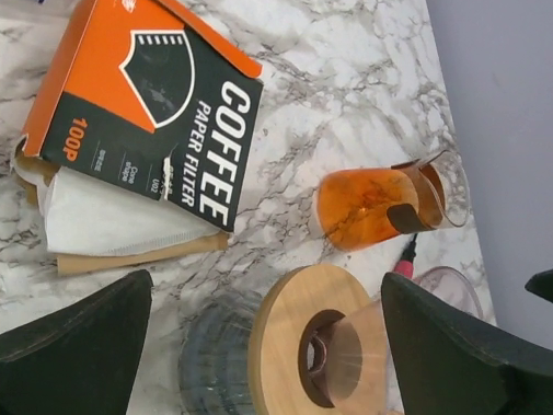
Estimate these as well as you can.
### What's the spatial distance between the surface at (542, 129) and the surface at (36, 26) (centimetres)? Digits only.
69.9

### How far does the surface at (412, 203) lie from the point of view of this shot (centimetres)? Digits only.
38.4

### Camera-to-surface at (542, 129) range (centimetres)? Digits only.
67.6

